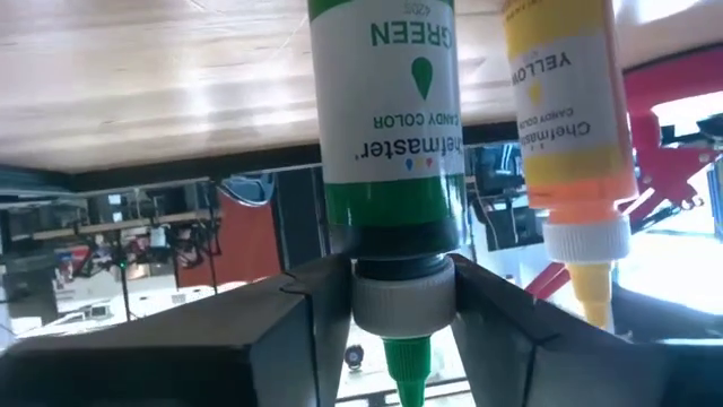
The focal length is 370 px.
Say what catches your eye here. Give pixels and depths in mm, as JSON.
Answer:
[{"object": "yellow bottle", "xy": [565, 113], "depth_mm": 118}, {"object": "green bottle", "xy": [388, 135], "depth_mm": 79}]

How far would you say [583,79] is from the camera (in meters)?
0.116

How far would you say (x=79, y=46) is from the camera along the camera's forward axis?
0.413 feet

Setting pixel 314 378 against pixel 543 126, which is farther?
pixel 543 126

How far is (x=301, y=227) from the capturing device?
142.82 inches

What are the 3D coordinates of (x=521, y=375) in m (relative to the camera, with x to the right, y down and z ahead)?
(0.027, 0.030, 0.063)

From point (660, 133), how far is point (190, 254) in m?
3.812

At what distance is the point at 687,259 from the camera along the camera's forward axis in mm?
3161

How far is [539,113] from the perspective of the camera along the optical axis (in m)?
0.124

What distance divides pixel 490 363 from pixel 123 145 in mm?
296

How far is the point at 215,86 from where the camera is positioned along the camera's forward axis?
18.1cm

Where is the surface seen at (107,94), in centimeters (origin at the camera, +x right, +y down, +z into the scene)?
(-12.3, -5.2, 17.2)

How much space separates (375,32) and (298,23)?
0.217ft

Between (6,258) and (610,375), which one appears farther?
(6,258)

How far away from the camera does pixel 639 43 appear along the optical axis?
7.95 inches

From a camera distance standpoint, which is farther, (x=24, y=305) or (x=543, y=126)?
(x=24, y=305)

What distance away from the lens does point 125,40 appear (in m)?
0.126

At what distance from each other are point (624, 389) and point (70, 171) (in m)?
0.431
